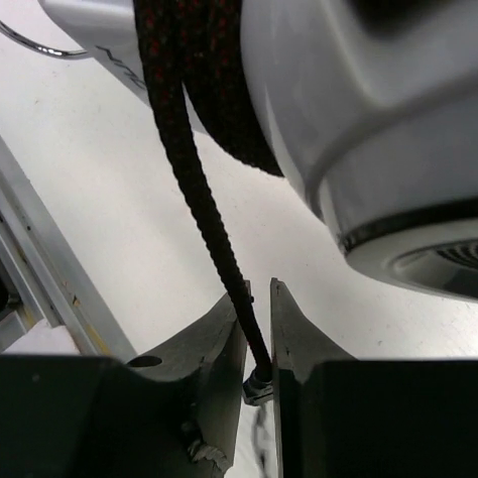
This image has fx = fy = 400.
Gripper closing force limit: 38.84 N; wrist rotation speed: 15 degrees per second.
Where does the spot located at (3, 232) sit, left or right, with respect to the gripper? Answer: Left, that's it.
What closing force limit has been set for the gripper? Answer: 38.84 N
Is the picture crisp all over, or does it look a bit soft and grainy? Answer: A bit soft and grainy
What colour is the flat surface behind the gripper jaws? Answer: White or off-white
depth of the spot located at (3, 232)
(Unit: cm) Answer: 34.2 cm or so.
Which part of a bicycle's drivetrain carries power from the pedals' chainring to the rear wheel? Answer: The chain
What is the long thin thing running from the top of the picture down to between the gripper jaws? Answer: It is a dark, braided cord with small reddish flecks.
